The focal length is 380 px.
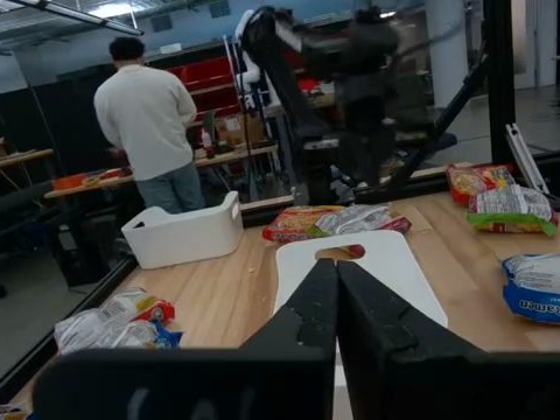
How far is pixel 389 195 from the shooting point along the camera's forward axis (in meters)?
0.761

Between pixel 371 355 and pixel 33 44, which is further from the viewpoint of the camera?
pixel 33 44

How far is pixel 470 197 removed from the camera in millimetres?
548

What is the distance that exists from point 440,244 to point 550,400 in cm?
53.9

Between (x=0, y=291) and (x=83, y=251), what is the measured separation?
0.896m

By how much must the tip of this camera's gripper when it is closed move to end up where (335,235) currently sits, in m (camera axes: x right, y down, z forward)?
(0.074, 0.021, 0.511)

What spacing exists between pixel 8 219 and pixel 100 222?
1314mm

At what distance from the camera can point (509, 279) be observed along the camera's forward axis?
37.2 centimetres

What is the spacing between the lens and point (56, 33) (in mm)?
4144

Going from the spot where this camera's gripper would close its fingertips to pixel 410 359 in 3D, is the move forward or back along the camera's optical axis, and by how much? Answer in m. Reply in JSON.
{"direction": "back", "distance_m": 0.054}

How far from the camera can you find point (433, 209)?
2.162 ft

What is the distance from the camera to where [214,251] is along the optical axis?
67.0 centimetres

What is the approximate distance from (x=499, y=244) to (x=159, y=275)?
1.740 feet

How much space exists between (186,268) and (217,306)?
168 mm

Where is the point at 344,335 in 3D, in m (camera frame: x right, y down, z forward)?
(0.015, 0.030, 0.088)

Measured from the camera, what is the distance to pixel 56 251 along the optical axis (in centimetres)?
296.8

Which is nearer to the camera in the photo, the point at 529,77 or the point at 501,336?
the point at 501,336

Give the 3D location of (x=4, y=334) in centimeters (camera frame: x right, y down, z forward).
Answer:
(-179.4, 81.2, 256.6)

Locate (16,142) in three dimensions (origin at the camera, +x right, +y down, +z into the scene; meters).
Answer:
(-2.361, -0.604, 3.552)

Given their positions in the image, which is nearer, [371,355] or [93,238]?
[371,355]

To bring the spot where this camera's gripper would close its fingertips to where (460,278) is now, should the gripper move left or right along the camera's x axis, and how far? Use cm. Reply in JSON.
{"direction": "right", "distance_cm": 20.0}

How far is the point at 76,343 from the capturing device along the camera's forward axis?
0.449 meters

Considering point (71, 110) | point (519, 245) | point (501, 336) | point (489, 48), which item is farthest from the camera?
point (71, 110)

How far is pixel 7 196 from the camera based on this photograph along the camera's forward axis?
3.366 meters

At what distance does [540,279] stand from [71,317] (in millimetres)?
538

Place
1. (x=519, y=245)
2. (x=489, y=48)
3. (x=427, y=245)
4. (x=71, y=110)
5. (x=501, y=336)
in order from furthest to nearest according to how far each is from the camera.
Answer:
1. (x=71, y=110)
2. (x=489, y=48)
3. (x=427, y=245)
4. (x=519, y=245)
5. (x=501, y=336)

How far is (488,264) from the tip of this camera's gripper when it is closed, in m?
0.424
